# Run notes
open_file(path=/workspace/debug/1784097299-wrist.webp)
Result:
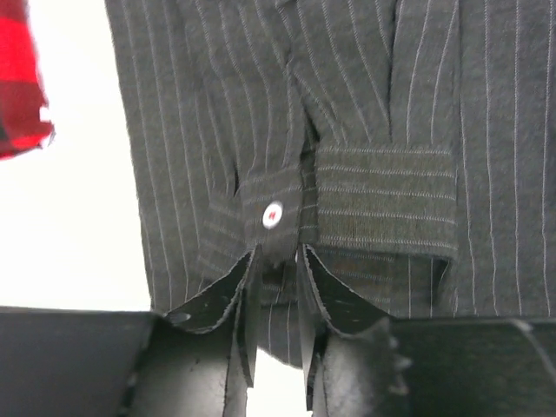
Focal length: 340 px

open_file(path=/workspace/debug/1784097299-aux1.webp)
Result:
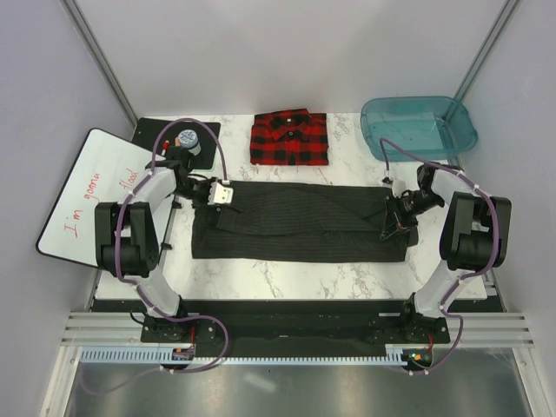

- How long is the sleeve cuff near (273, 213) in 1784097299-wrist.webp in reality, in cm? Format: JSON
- {"answer_cm": 5.0}
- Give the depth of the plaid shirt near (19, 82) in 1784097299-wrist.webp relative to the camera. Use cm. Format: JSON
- {"answer_cm": 22.9}
